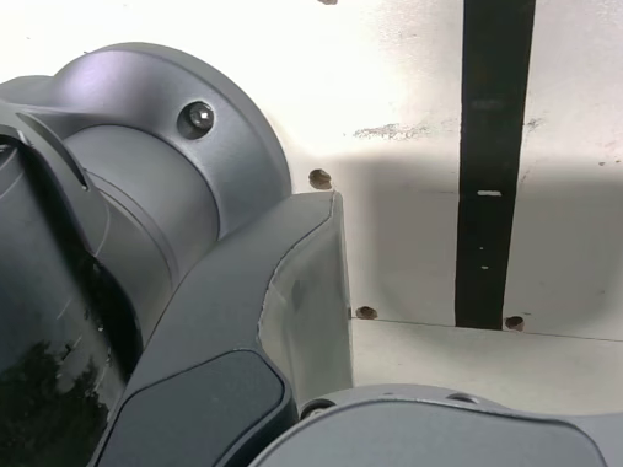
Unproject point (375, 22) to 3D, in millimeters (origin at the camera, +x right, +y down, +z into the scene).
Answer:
(20, -65, 149)

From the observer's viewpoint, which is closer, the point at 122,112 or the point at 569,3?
the point at 569,3

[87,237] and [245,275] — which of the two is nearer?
[245,275]

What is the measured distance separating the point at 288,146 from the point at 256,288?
0.342 feet

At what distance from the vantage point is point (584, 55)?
0.138 metres

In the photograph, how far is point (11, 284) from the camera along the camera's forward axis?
0.100 metres

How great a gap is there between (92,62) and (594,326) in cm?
21.7

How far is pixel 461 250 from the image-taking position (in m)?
0.187

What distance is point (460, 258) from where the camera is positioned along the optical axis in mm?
190

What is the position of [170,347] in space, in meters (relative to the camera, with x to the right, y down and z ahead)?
(-0.023, 0.018, 0.078)

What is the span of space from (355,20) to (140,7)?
0.245ft

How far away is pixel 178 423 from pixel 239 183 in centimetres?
11.8

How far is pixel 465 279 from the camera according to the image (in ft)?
0.639

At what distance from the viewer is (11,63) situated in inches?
7.65

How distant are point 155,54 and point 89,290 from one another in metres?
0.087

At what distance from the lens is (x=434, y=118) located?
16.1 centimetres

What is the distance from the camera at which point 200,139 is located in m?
0.168

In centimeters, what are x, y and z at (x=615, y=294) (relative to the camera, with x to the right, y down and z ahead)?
(11.9, 2.4, 18.0)

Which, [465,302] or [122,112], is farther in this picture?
[465,302]

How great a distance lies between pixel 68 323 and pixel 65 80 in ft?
0.328

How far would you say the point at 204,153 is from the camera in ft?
0.555

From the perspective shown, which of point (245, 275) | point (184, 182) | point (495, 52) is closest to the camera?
point (245, 275)

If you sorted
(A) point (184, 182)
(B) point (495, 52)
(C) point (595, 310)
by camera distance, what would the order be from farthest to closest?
1. (C) point (595, 310)
2. (A) point (184, 182)
3. (B) point (495, 52)
